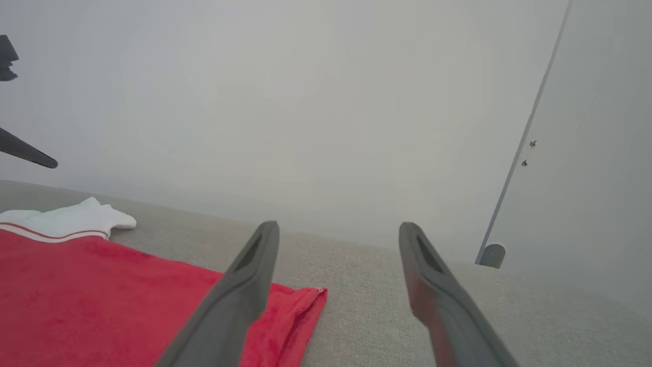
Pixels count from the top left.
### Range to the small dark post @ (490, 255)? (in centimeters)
~63.0 cm

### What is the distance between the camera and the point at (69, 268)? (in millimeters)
~313 mm

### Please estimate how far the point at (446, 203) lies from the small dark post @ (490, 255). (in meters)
~0.187 m

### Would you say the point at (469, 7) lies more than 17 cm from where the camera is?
yes

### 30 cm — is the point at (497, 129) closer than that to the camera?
no

